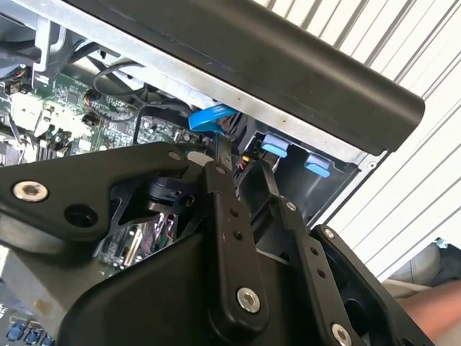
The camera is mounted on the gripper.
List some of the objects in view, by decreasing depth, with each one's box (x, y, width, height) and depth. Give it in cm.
1. black cable: [133, 99, 59, 46], 32.6 cm
2. green circuit board: [0, 74, 200, 80], 32.4 cm
3. black cable: [88, 57, 42, 32], 30.5 cm
4. black cable: [0, 39, 35, 12], 22.0 cm
5. black cable: [93, 61, 53, 43], 21.9 cm
6. black cable: [68, 42, 32, 22], 19.6 cm
7. black cable: [50, 40, 34, 40], 18.5 cm
8. blue plastic latch: [305, 154, 26, 24], 18.3 cm
9. blue plastic latch: [261, 133, 28, 25], 17.8 cm
10. blue plastic latch: [188, 105, 49, 29], 17.1 cm

